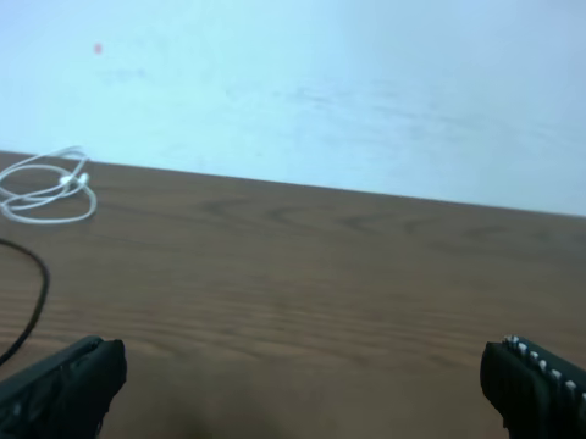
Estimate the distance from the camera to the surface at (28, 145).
roughly 59.4 cm
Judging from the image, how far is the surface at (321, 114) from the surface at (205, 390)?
roughly 41.5 cm
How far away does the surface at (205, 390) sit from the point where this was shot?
roughly 31.9 cm
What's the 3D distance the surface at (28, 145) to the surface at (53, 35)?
roughly 17.0 cm
